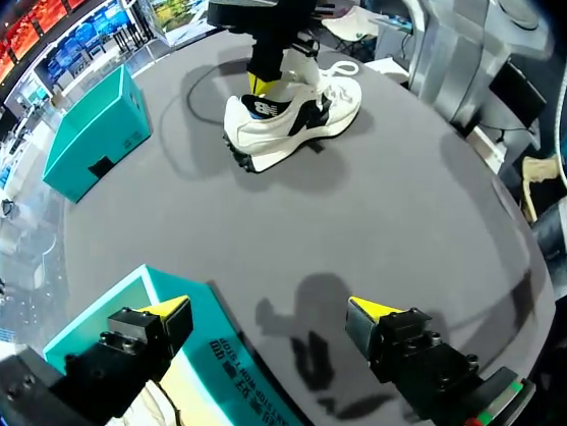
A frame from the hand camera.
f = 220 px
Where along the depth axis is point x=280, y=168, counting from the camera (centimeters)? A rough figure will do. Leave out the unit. 35
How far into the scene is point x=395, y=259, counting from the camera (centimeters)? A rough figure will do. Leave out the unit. 27
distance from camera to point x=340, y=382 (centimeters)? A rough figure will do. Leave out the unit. 21
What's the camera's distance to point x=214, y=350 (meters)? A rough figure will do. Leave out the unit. 0.17
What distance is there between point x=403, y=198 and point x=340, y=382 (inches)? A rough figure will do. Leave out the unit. 11
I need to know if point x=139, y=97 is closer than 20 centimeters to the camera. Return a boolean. false
